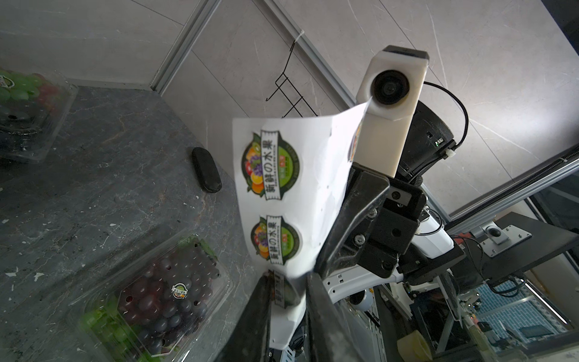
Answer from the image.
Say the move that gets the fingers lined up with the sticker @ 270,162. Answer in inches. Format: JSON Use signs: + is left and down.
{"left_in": 0.3, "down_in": -2.4}
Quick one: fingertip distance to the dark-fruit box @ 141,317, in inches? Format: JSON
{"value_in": 12.5}
